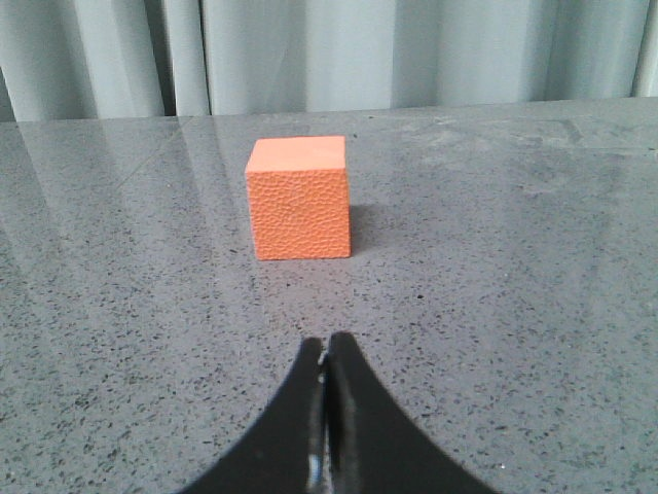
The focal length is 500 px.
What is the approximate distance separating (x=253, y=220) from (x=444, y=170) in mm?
207

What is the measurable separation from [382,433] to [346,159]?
0.42m

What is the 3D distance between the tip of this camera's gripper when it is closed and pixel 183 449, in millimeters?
108

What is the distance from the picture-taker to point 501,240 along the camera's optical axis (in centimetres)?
32.7

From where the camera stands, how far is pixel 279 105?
660mm

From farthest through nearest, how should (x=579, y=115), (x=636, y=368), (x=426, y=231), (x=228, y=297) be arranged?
1. (x=579, y=115)
2. (x=426, y=231)
3. (x=228, y=297)
4. (x=636, y=368)

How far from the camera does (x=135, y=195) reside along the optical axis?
0.42m

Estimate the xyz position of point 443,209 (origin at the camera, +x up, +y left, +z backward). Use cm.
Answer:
(1.9, -8.7, -37.2)

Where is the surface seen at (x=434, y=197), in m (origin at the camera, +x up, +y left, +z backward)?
(0.029, -0.085, -0.394)

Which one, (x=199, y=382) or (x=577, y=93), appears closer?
(x=199, y=382)

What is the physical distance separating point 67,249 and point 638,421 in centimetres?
33.5

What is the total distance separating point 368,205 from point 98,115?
18.25 inches

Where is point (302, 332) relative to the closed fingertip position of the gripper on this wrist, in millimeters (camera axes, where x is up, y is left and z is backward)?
(-17, 14, -136)

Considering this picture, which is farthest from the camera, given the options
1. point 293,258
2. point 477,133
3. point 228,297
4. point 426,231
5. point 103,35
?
point 103,35

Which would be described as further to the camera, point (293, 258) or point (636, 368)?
point (293, 258)

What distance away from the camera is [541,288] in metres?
0.28

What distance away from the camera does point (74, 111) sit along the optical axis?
693 millimetres

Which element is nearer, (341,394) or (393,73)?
(341,394)

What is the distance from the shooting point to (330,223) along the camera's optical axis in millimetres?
305

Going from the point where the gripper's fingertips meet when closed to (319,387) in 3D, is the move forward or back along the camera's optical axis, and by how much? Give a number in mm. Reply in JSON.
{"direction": "back", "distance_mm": 28}

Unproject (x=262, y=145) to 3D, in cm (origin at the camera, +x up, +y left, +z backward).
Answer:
(5.9, 4.1, -33.4)

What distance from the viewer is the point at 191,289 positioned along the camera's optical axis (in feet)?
0.96

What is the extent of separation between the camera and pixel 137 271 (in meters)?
0.31

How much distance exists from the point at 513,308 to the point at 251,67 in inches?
19.04

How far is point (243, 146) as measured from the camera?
53.5 cm

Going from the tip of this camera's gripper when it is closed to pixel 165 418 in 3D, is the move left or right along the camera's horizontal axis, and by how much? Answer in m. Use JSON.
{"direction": "left", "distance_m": 0.068}
